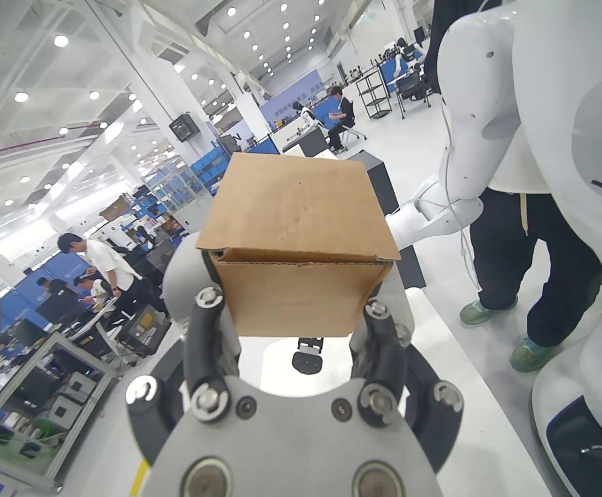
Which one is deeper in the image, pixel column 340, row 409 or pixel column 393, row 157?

Pixel column 393, row 157

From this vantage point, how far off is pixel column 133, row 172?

7.17 m

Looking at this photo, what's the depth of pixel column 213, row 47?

6.63 m

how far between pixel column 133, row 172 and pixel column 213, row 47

4.68 m

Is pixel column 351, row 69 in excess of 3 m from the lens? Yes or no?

Yes

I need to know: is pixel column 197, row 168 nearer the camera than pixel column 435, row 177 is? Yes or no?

No

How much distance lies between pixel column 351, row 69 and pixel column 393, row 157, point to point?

4.67 m

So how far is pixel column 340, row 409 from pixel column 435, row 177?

0.52 m

